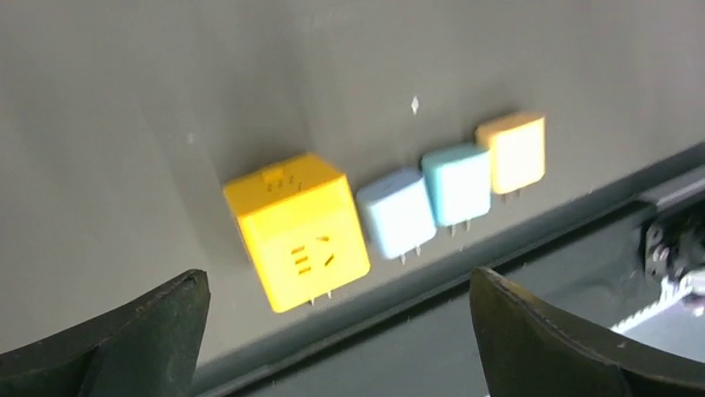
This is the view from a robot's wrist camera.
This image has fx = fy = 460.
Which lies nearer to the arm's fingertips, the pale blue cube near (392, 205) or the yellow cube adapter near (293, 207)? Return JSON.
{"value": "yellow cube adapter"}
